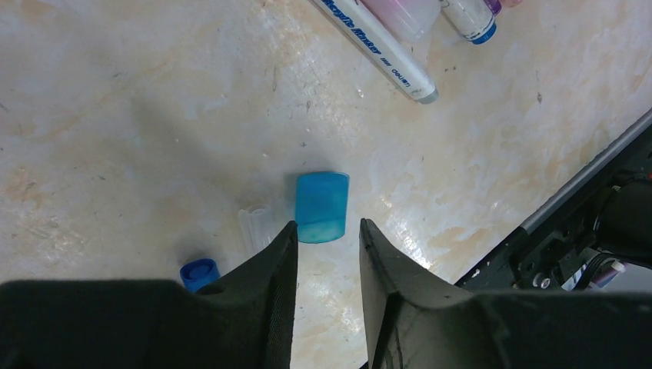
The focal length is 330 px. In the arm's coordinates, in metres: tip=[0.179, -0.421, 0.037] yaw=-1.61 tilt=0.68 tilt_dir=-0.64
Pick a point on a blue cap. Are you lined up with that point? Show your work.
Blue cap: pixel (200, 273)
Spot straight below the gripper: (324, 220)
Error right in the image: about -0.056 m
Error up in the image: about -0.017 m
Image right, in the arm's axes = (cos(yaw), sin(yaw)) = (cos(-1.61), sin(-1.61)) = (-0.039, -0.999)
Image up, in the arm's axes = (-sin(yaw), cos(yaw)) = (0.999, -0.039)
Move = error right * image right + error up * image up = -0.056 * (-0.039, -0.999) + (-0.017) * (0.999, -0.039) = (-0.015, 0.057) m
Target = tip + move = (0.179, -0.421) + (-0.015, 0.057) = (0.164, -0.364) m
Distance to move = sqrt((-0.015)^2 + 0.057^2) = 0.059 m
Lined up (within 0.02 m)? 0.059 >= 0.02, so no
